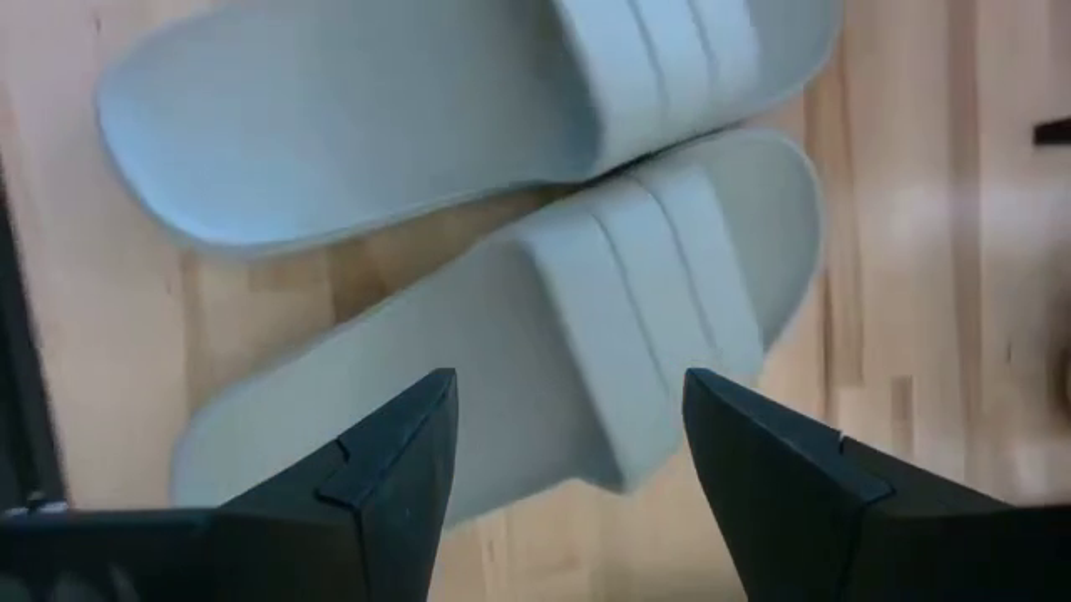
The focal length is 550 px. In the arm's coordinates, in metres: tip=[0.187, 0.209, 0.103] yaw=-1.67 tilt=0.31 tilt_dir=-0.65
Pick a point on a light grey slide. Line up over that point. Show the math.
Light grey slide: pixel (313, 117)
Going straight down, the gripper lands at: (516, 317)
Error right in the picture ≈ -0.073 m
Error up in the picture ≈ 0.073 m
Picture right, in the arm's axes = (cos(yaw), sin(yaw)) = (cos(-1.67), sin(-1.67)) = (-0.099, -0.995)
Picture up, in the arm's axes = (-sin(yaw), cos(yaw)) = (0.995, -0.099)
Move = error right × picture right + error up × picture up = -0.073 × (-0.099, -0.995) + 0.073 × (0.995, -0.099) = (0.080, 0.065) m
New position = tip + move = (0.187, 0.209) + (0.080, 0.065) = (0.267, 0.274) m
Distance to move = √(0.080² + 0.065²) = 0.103 m
Lined up before moving (within 0.02 m)? 0.103 ≥ 0.02, so no
